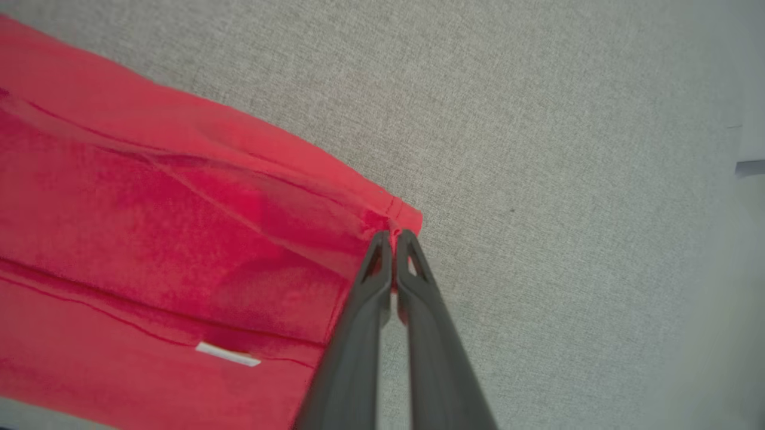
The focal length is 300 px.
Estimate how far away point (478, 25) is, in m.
0.176
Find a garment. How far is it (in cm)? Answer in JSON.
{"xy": [189, 226], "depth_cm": 13.9}
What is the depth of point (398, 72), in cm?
16.3
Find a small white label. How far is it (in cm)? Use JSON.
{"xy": [237, 357], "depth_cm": 14.6}
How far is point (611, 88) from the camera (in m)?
0.210
